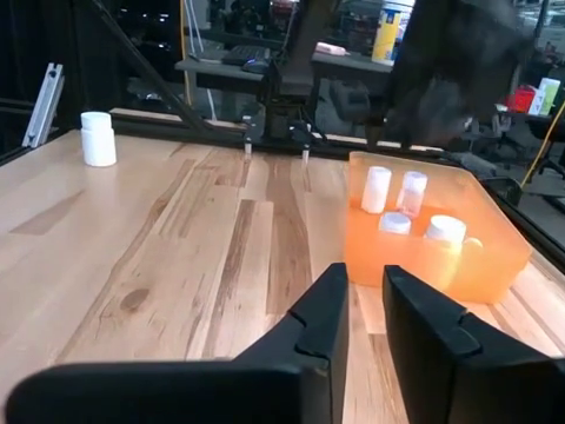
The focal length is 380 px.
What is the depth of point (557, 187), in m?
3.38
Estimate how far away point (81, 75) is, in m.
0.64
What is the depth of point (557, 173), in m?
3.49
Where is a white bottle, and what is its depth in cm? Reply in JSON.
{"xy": [378, 178], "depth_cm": 51.5}
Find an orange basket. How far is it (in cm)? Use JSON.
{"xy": [472, 270], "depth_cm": 37.3}
